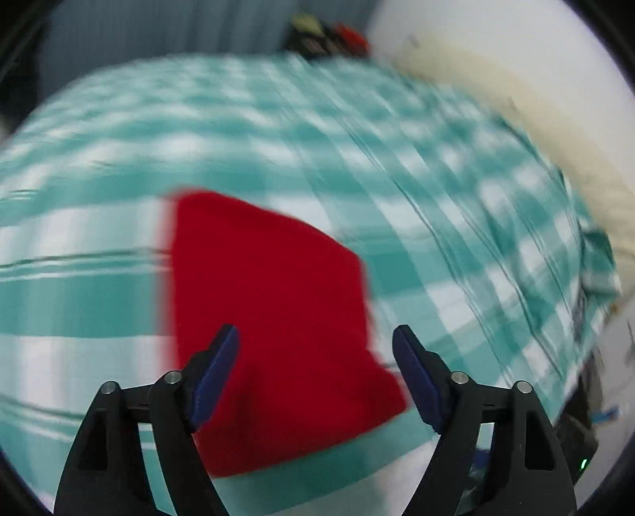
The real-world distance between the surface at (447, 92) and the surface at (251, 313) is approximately 107 centimetres.
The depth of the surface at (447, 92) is 71 centimetres.
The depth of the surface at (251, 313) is 21 centimetres.
